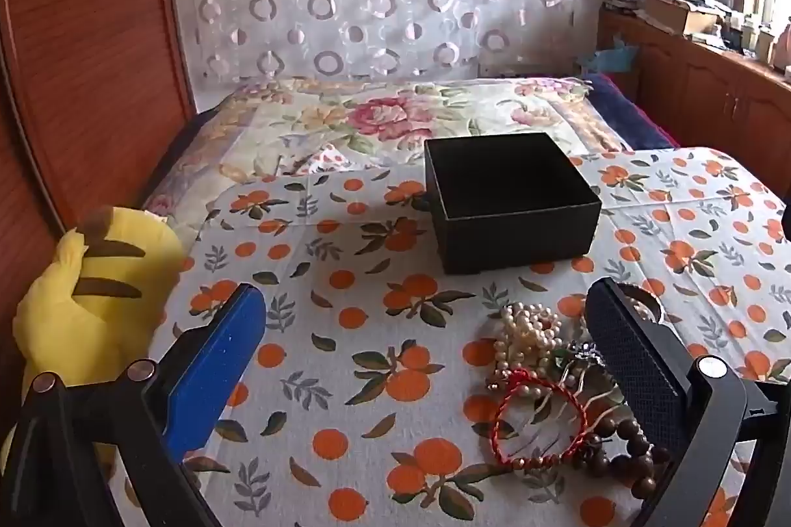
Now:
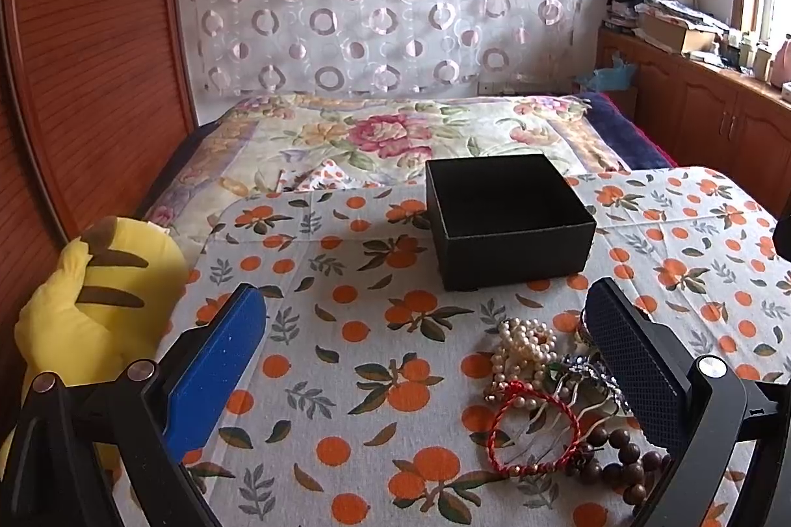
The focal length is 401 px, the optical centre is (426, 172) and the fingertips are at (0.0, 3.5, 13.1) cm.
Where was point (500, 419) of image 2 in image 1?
[503, 408]
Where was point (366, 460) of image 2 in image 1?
[364, 453]
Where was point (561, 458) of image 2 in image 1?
[568, 450]
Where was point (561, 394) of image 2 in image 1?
[567, 382]
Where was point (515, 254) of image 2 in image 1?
[518, 235]
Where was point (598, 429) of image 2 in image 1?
[605, 419]
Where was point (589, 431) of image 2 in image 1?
[596, 421]
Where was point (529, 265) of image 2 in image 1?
[532, 246]
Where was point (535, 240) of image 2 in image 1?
[538, 221]
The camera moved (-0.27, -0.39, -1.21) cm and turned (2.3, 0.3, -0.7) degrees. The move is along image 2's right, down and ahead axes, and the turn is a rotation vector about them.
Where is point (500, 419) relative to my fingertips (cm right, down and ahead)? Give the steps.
Match in image 1: (503, 408)
Lens distortion: too large to triangulate
Estimated depth ≈ 21.8 cm
Right of the camera ≈ 4.7 cm
Down from the camera ≈ 15.7 cm
From the fingertips = (right, down, depth) − fingertips = (4.7, 15.7, 21.8) − (0.0, 3.5, 13.1) = (4.7, 12.2, 8.7) cm
Between the fingers? no
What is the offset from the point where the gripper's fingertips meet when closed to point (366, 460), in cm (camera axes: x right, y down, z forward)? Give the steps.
Match in image 1: (364, 453)
Lens distortion: too large to triangulate
Estimated depth ≈ 19.2 cm
Right of the camera ≈ -3.6 cm
Down from the camera ≈ 17.2 cm
From the fingertips = (right, down, depth) − fingertips = (-3.6, 17.2, 19.2) − (0.0, 3.5, 13.1) = (-3.6, 13.7, 6.1) cm
Between the fingers? no
